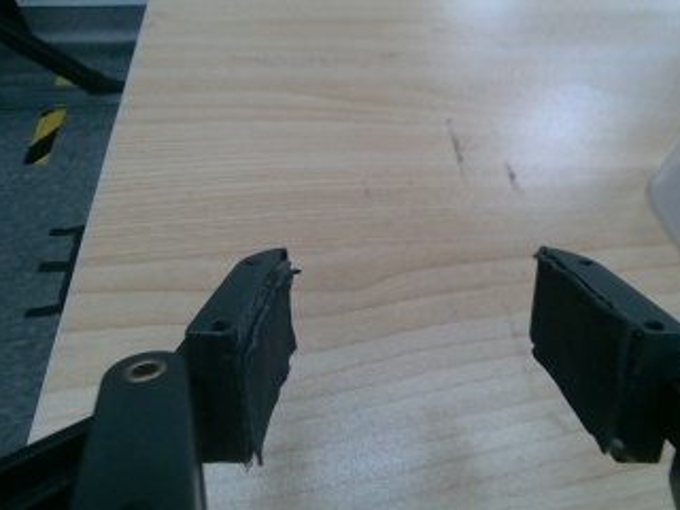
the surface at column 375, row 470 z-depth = 127 mm
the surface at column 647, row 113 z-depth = 223 mm
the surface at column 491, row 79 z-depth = 236 mm
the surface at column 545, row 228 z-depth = 179 mm
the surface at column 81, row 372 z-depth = 142 mm
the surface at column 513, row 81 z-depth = 236 mm
